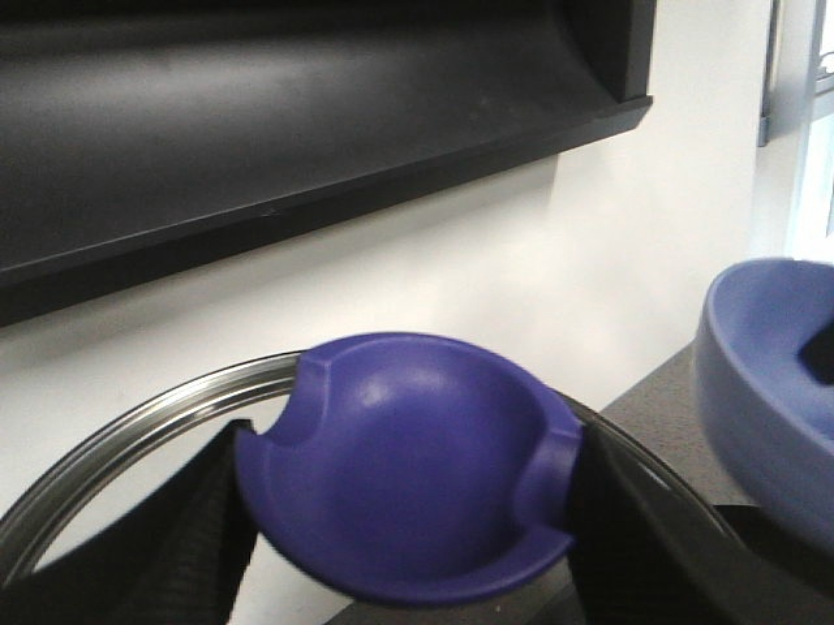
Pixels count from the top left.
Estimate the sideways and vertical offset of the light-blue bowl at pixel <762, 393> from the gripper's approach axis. right: 135 millimeters; down: 54 millimeters
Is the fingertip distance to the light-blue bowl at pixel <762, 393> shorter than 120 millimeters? no
